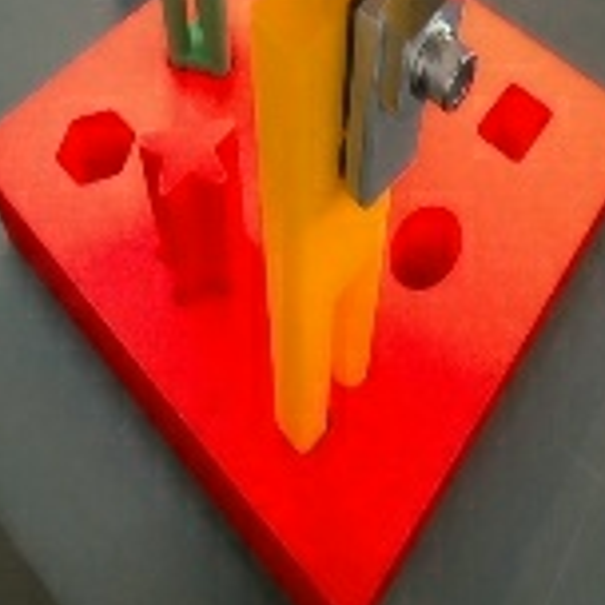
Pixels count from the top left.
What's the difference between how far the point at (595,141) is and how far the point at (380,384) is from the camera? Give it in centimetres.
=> 5.3
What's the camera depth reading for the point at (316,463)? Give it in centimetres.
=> 22.5
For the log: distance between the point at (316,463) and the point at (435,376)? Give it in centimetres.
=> 5.3
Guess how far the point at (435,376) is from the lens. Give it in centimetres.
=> 24.0
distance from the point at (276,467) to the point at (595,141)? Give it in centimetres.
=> 19.0
